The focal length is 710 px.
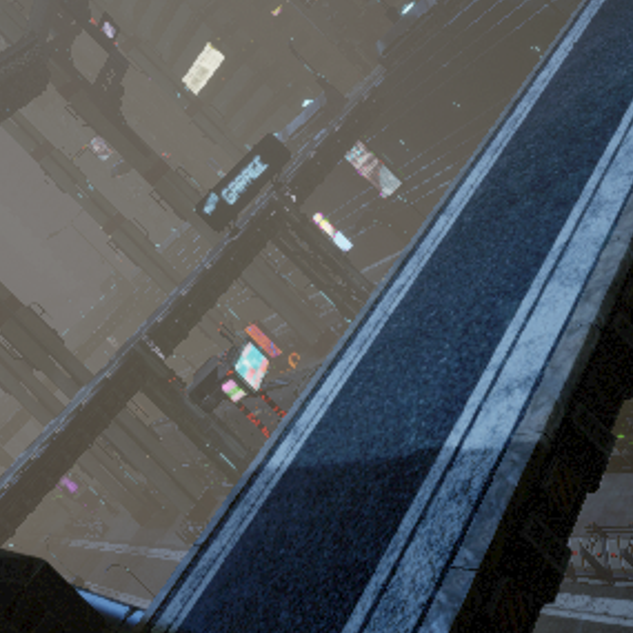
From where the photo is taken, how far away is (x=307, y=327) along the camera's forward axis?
55.0m

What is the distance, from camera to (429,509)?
6.43 metres

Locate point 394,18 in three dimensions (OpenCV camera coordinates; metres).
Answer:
(5.29, -20.86, 49.52)

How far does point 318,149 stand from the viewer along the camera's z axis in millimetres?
46825

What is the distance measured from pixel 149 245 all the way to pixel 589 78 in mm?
52408

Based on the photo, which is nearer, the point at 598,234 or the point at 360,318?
the point at 598,234

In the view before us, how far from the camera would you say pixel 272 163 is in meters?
41.6

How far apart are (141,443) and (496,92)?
105 ft

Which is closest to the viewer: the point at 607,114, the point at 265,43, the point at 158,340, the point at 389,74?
the point at 607,114

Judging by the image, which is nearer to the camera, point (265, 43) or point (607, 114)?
point (607, 114)

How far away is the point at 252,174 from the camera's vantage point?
133 ft

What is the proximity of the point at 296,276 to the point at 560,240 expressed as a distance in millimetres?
64092

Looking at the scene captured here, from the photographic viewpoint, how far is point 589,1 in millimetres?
17441

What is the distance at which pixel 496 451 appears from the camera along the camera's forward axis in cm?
645

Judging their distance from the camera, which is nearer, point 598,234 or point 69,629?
point 598,234

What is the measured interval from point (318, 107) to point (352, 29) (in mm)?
12542

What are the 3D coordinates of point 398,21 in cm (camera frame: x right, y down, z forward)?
(537, -1986, 4758)

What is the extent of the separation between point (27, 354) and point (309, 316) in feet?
70.4

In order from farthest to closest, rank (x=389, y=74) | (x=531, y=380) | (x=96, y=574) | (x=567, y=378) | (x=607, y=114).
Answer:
(x=96, y=574)
(x=389, y=74)
(x=607, y=114)
(x=531, y=380)
(x=567, y=378)

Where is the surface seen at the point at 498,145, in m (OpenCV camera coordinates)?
(3.18, -3.16, 13.51)

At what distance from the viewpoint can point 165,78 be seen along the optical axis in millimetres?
66442

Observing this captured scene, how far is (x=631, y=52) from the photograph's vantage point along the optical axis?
39.2 feet

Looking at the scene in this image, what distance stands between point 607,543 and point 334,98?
41.1 m
